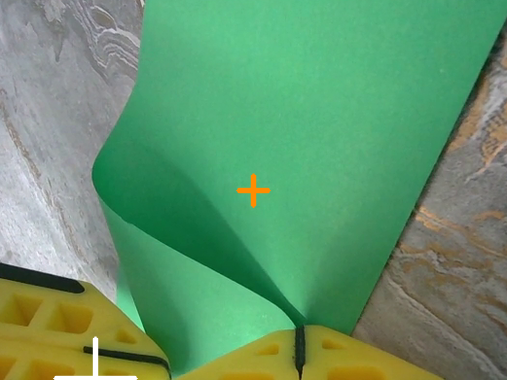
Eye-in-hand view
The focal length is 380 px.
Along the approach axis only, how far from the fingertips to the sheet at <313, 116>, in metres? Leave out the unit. 0.012
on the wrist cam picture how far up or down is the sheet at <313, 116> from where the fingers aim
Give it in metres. up 0.054
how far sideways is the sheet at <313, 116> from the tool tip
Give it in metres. right 0.003
